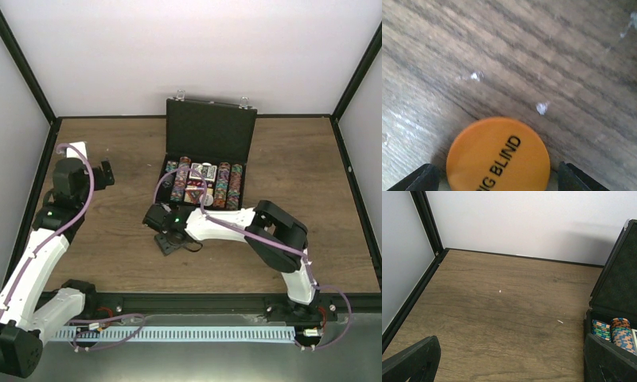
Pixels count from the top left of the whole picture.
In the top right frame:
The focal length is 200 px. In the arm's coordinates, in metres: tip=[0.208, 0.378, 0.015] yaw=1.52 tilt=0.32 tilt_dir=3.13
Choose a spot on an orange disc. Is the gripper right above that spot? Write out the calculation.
Orange disc: at (498, 166)
Going straight down, the gripper lands at: (497, 175)
Error right in the picture: about 0.001 m
Error up in the picture: about 0.007 m
Picture right, in the arm's axes = (cos(yaw), sin(yaw)) = (cos(1.52), sin(1.52)) = (0.051, 0.999)
Picture up, in the arm's axes = (-sin(yaw), cos(yaw)) = (-0.999, 0.051)
Move = error right * picture right + error up * picture up = 0.001 * (0.051, 0.999) + 0.007 * (-0.999, 0.051) = (-0.007, 0.001) m
New position = tip + move = (0.208, 0.378) + (-0.007, 0.001) = (0.201, 0.379) m
Distance to move = sqrt((-0.007)^2 + 0.001^2) = 0.007 m
Lined up (within 0.02 m)? 0.007 < 0.02, so yes
